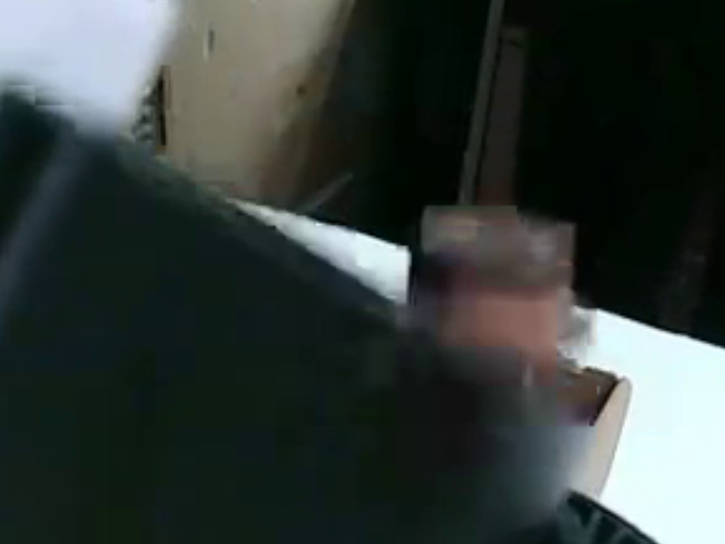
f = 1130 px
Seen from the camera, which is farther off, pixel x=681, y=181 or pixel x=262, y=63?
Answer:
pixel x=262, y=63
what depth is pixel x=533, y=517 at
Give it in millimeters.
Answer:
118 millimetres
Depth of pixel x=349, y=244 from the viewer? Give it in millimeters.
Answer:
517 millimetres
